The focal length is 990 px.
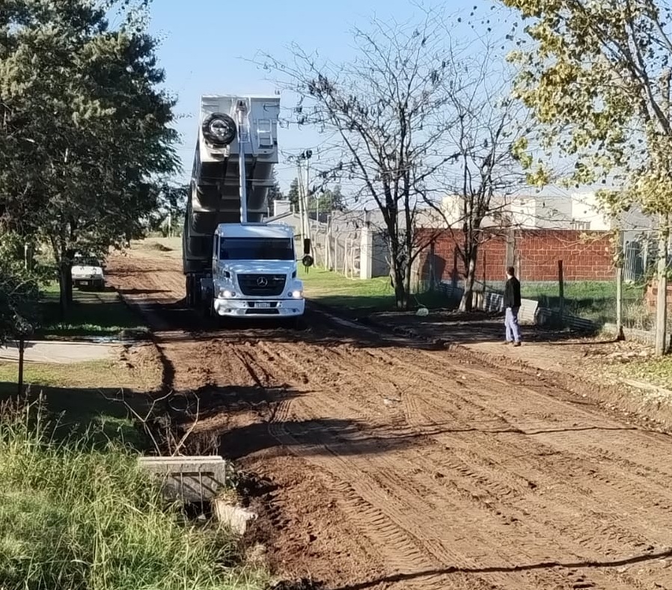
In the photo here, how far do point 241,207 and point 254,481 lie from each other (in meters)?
17.2

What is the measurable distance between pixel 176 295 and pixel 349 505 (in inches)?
1394

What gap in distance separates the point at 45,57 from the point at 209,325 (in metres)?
9.75

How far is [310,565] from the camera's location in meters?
7.55

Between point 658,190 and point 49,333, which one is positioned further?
point 49,333

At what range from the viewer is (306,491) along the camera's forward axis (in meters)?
9.62

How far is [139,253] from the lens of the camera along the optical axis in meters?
79.2

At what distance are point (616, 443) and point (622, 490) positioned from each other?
2.36 metres

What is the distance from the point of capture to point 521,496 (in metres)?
9.32

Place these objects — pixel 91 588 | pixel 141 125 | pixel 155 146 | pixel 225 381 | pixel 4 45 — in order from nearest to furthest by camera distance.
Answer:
1. pixel 91 588
2. pixel 225 381
3. pixel 4 45
4. pixel 141 125
5. pixel 155 146

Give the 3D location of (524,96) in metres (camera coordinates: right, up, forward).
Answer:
(3.01, 3.16, 15.72)

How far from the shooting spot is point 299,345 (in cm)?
2258

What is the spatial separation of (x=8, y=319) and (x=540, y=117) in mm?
8861

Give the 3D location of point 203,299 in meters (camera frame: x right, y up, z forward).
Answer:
(-3.95, -0.13, 29.45)

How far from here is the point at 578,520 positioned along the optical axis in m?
8.59

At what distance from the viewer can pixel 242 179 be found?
83.8 feet

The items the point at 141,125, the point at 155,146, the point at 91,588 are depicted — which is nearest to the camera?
the point at 91,588

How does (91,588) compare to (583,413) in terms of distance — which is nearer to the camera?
(91,588)

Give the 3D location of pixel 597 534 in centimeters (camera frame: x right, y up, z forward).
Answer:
(217, -199, 819)

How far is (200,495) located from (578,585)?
3774 mm

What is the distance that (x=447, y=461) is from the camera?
10750 mm

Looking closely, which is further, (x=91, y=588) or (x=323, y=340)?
(x=323, y=340)

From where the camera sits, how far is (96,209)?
922 inches
